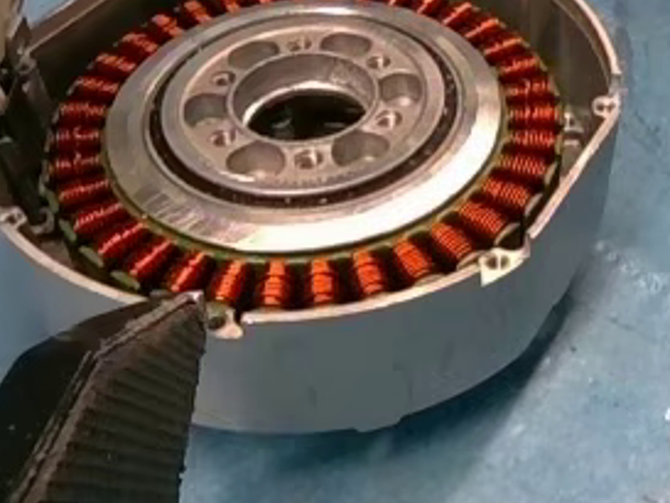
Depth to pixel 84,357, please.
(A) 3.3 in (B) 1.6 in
(A) 3.3 in

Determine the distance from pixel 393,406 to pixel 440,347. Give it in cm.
1.1 cm

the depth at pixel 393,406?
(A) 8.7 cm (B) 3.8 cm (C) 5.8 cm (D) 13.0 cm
(D) 13.0 cm

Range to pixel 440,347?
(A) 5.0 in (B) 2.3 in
(A) 5.0 in

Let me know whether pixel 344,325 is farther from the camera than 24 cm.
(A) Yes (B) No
(B) No

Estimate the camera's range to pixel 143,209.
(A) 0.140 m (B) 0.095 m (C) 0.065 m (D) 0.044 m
(A) 0.140 m

